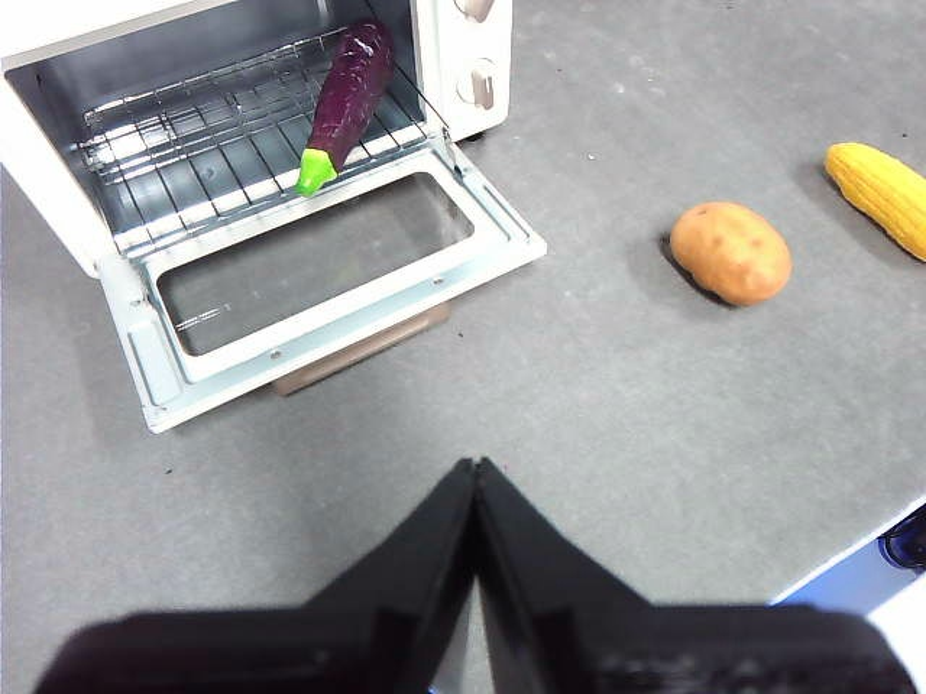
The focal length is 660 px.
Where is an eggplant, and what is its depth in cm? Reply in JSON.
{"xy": [349, 99], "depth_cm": 47.0}
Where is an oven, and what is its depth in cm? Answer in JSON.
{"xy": [479, 58], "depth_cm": 51.6}
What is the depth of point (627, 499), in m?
0.422
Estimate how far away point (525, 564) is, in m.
0.087
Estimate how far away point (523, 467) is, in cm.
43.5
